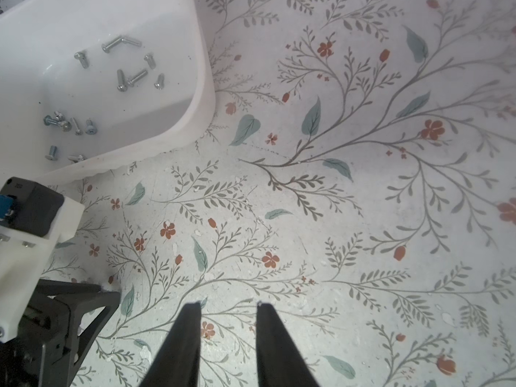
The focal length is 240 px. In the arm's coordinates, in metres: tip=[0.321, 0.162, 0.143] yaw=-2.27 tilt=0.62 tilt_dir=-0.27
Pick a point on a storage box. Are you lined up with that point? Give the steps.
Storage box: pixel (183, 124)
Where the gripper would land, going straight down: (270, 252)
Error right in the picture ≈ -0.054 m
Error up in the picture ≈ 0.095 m
Picture right, in the arm's axes = (cos(yaw), sin(yaw)) = (cos(-2.27), sin(-2.27)) = (-0.644, -0.765)
Picture up, in the arm's axes = (-sin(yaw), cos(yaw)) = (0.765, -0.644)
Move = error right * picture right + error up * picture up = -0.054 * (-0.644, -0.765) + 0.095 * (0.765, -0.644) = (0.107, -0.020) m
Target = tip + move = (0.321, 0.162) + (0.107, -0.020) = (0.428, 0.142) m
Distance to move = sqrt(0.107^2 + (-0.020)^2) = 0.109 m
Lined up (within 0.02 m)? 0.109 >= 0.02, so no
